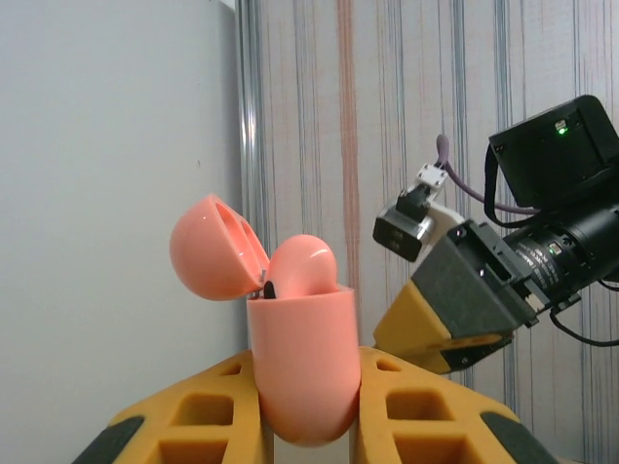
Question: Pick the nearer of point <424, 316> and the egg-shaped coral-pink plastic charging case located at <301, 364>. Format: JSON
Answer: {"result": "egg-shaped coral-pink plastic charging case located at <301, 364>"}

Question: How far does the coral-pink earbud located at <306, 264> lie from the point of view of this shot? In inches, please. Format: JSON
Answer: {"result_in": 3.0}

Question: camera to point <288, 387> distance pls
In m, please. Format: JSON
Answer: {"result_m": 0.070}

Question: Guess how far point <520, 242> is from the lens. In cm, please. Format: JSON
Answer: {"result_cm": 25.2}

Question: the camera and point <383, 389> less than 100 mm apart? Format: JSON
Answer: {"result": true}

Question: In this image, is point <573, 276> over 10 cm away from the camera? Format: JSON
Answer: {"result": true}

